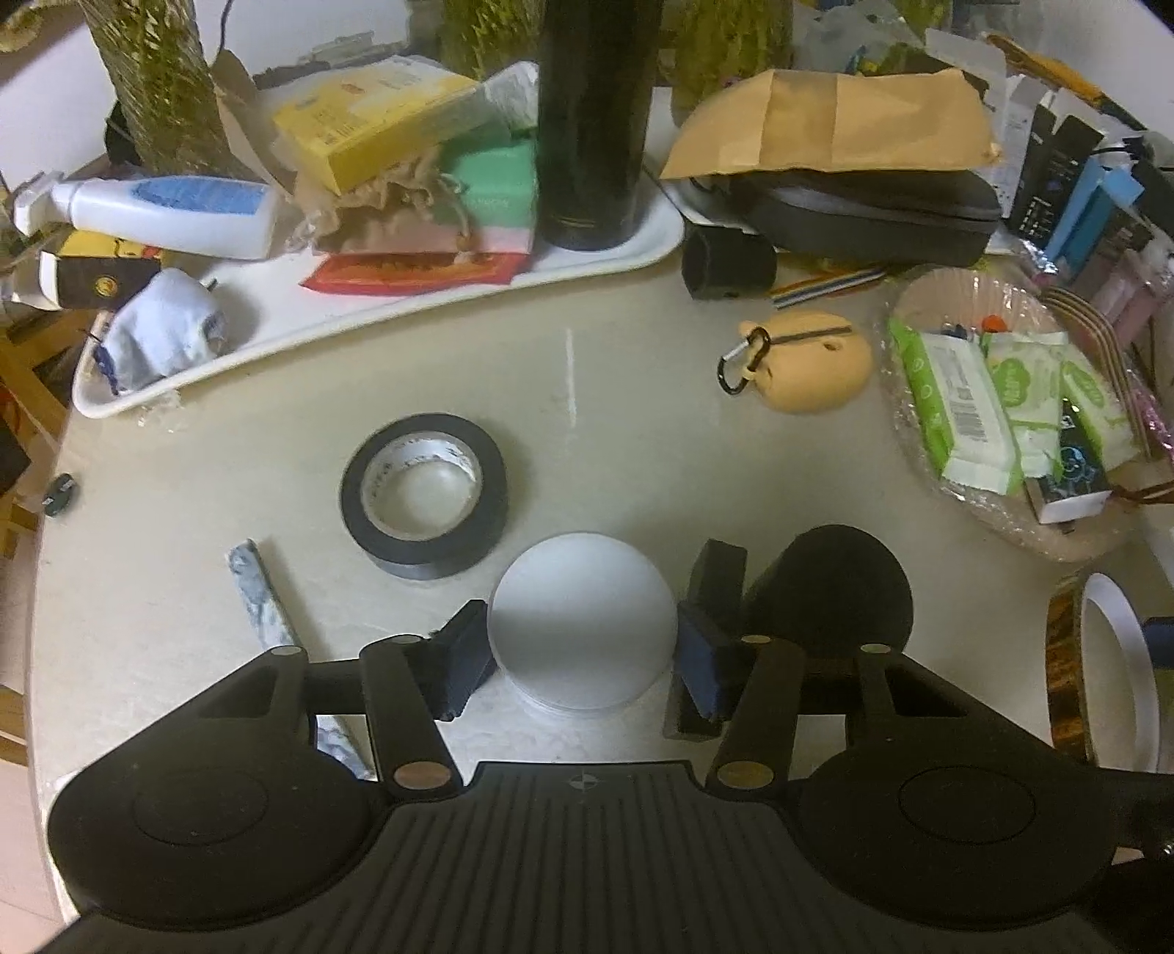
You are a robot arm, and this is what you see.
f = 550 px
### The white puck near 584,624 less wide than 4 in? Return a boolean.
True

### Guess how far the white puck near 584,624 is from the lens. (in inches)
5.5

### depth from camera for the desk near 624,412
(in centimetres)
26.1

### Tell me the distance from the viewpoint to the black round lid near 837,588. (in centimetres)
16.7

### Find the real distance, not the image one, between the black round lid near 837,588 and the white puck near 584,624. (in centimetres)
8.9

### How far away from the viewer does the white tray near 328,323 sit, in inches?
10.4

